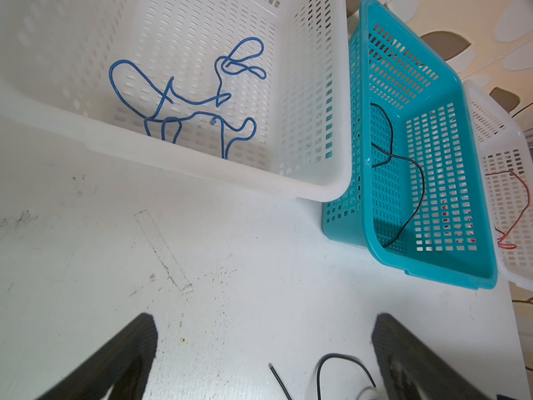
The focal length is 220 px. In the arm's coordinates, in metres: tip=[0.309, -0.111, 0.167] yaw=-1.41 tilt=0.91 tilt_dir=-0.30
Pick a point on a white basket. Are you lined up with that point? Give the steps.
White basket: pixel (38, 50)
Going straight down, the gripper lands at: (190, 298)
Gap right in the picture ≈ -0.126 m
Gap up in the picture ≈ 0.149 m
Picture right, in the arm's axes = (cos(yaw), sin(yaw)) = (cos(-1.41), sin(-1.41)) = (0.160, -0.987)
Picture up, in the arm's axes = (-sin(yaw), cos(yaw)) = (0.987, 0.160)
Move = gap right × picture right + gap up × picture up = -0.126 × (0.160, -0.987) + 0.149 × (0.987, 0.160) = (0.127, 0.148) m
Target = tip + move = (0.309, -0.111) + (0.127, 0.148) = (0.436, 0.037) m
Length of the move = √(0.127² + 0.148²) = 0.195 m
Lined up (within 0.02 m)? 0.195 ≥ 0.02, so no
